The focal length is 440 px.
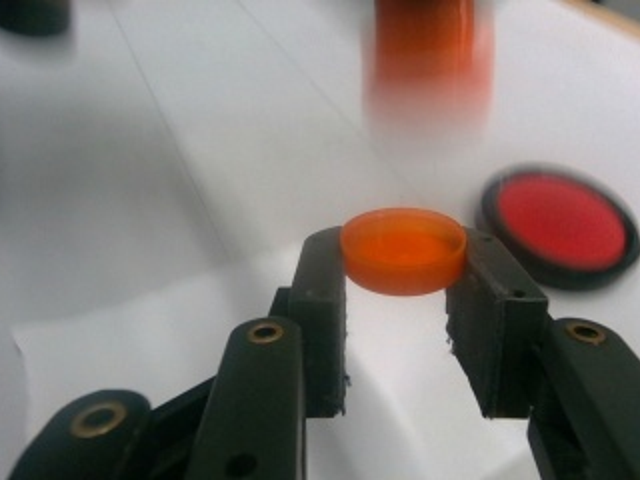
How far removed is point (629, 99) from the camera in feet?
0.911

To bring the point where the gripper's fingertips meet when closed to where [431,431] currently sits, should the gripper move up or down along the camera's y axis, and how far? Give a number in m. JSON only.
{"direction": "down", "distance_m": 0.053}

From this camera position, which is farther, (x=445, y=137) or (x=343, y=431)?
(x=445, y=137)

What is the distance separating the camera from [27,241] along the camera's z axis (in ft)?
0.593

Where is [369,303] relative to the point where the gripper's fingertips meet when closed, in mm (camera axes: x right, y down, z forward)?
(0, 17, 52)

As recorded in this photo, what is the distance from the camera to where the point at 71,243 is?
18.1 centimetres

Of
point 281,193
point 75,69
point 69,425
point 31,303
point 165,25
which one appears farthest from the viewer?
point 165,25

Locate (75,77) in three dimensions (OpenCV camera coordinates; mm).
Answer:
(-141, -95, 264)

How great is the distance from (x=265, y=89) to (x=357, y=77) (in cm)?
6.0

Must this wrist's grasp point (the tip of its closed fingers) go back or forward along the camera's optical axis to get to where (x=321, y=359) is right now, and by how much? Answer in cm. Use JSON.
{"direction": "back", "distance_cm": 3.8}

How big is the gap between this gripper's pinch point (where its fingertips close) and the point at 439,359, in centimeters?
5.6

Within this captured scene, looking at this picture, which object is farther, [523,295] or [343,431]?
[343,431]

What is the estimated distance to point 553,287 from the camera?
0.545 ft

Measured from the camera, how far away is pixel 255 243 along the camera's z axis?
182 millimetres

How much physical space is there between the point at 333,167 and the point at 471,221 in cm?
7.2

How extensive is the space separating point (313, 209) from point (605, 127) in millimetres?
196

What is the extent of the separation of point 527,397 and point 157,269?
0.463 ft

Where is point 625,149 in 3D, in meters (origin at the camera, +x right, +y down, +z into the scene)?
(0.178, -0.053, 0.237)

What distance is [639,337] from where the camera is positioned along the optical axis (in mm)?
154

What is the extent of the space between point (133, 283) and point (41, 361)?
3.7cm

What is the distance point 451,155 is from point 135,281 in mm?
163

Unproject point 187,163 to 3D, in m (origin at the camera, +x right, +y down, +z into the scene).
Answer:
(-0.063, -0.037, 0.216)

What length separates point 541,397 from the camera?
6.8cm

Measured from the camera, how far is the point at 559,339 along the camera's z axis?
2.55 inches

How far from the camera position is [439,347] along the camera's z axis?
151 millimetres

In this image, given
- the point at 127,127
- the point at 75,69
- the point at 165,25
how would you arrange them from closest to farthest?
the point at 127,127, the point at 75,69, the point at 165,25
